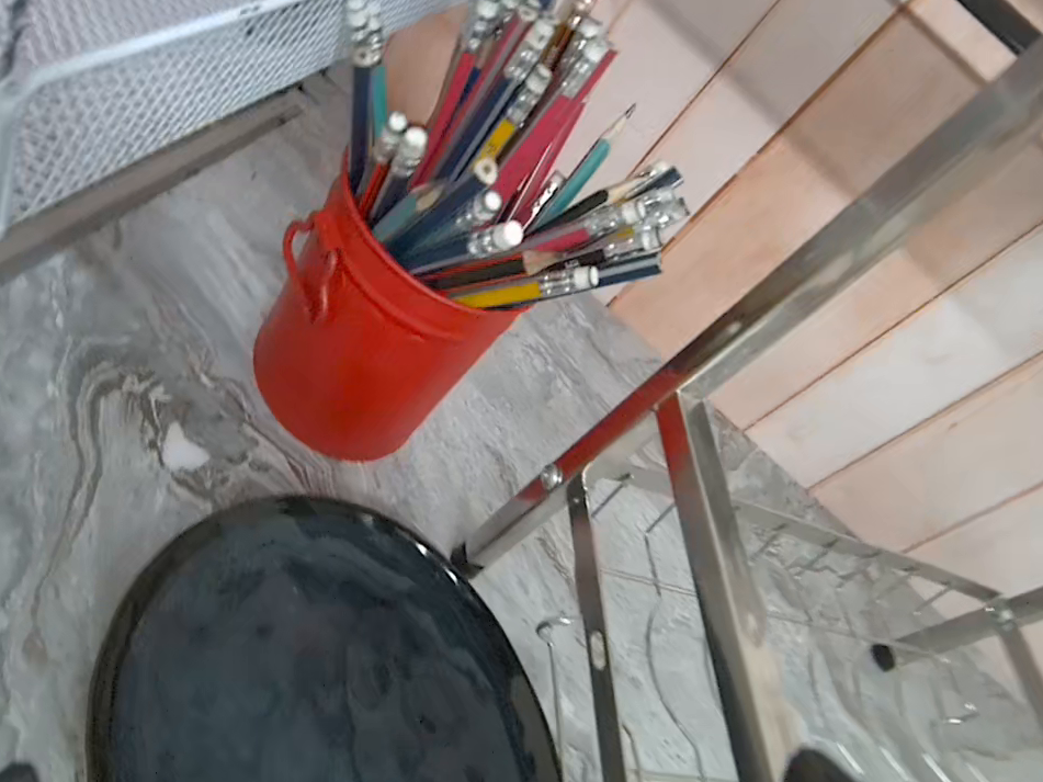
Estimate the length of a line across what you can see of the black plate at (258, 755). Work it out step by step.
Actual span: about 18.0 cm
Opposite edges: (90, 755), (555, 755)
Span in pixels = 555 - 90 = 465 px
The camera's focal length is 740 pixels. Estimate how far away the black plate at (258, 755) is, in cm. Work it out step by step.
Depth = focal length * actual span / span in pixels = 740 * 18.0 / 465 = 28.6 cm
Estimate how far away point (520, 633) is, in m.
0.353
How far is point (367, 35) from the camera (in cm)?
23.4
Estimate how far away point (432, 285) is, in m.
0.278
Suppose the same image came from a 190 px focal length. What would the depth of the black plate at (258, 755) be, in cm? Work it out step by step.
Depth = focal length * actual span / span in pixels = 190 * 18.0 / 465 = 7.4 cm
